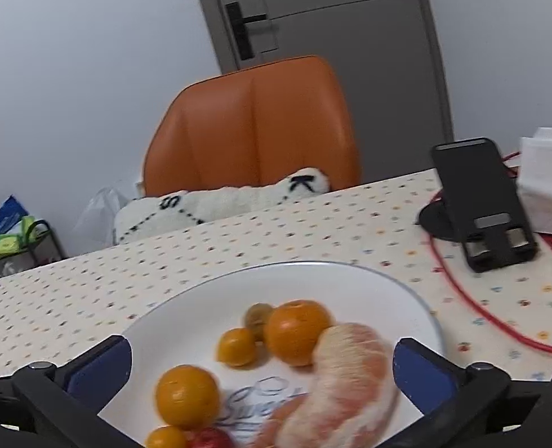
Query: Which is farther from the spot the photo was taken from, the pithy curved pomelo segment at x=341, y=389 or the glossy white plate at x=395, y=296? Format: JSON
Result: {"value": "glossy white plate"}
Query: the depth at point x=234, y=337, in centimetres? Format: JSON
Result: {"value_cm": 25.9}
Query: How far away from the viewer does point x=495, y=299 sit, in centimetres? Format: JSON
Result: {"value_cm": 25.8}
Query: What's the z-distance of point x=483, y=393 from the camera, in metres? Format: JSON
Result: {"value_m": 0.076}
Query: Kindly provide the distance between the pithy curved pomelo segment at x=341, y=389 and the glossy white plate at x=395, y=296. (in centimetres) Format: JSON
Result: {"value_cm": 7.3}
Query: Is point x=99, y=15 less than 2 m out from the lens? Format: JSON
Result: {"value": true}
